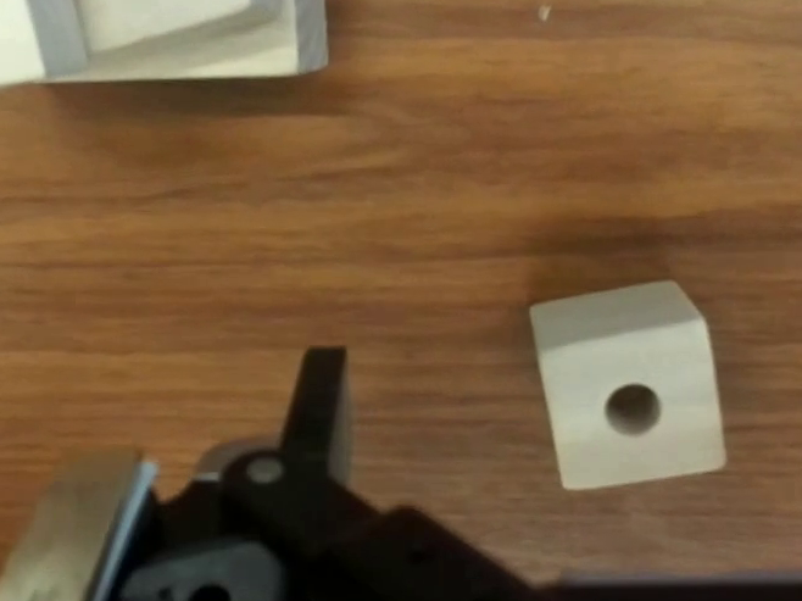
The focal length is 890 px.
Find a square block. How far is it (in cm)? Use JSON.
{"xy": [624, 354], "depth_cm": 15.7}
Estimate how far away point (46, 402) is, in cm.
20.1
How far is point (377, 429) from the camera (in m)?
0.197
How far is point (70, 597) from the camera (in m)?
0.088
